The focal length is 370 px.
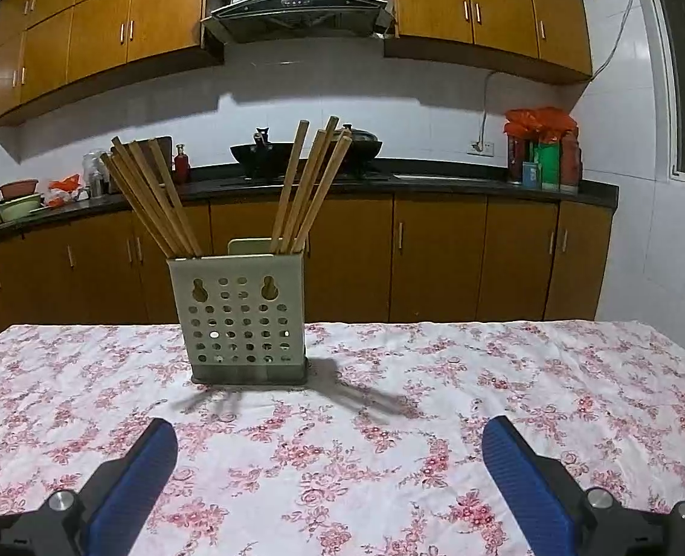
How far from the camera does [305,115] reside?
1.91 m

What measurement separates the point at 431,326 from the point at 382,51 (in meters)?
1.88

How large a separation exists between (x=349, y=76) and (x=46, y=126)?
205.1cm

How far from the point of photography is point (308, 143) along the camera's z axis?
6.381 feet

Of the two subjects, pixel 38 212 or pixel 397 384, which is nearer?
pixel 397 384

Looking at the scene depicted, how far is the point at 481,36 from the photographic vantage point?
57.55 inches

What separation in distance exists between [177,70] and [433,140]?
1514 millimetres

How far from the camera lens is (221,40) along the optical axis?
5.468 feet

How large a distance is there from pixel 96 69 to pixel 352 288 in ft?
5.85

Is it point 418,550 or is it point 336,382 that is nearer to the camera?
point 418,550

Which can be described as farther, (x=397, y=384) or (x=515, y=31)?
(x=515, y=31)

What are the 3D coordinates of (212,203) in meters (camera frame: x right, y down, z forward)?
(-0.541, -0.324, 1.475)

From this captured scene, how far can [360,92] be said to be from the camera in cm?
188.6

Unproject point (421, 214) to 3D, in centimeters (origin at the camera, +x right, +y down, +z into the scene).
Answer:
(33.3, -27.0, 152.7)

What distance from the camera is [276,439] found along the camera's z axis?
299 millimetres

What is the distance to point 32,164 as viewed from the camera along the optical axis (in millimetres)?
1852

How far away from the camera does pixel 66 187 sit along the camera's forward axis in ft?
6.01

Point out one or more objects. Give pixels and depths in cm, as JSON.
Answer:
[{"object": "utensil holder", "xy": [246, 316], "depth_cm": 35.7}, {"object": "floral tablecloth", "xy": [545, 385], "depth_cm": 37.6}]
